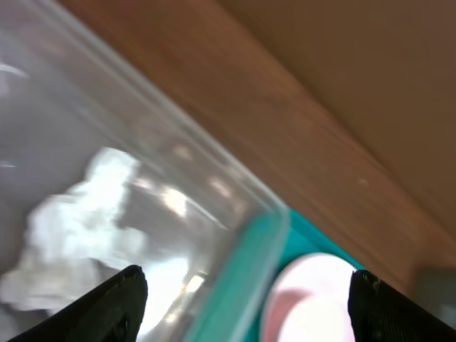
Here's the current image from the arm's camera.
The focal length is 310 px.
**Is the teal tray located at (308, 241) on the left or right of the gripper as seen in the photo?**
Right.

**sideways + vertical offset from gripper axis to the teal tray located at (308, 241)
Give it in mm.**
77 millimetres right; 186 millimetres down.

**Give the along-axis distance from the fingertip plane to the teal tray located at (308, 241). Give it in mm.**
250 millimetres.

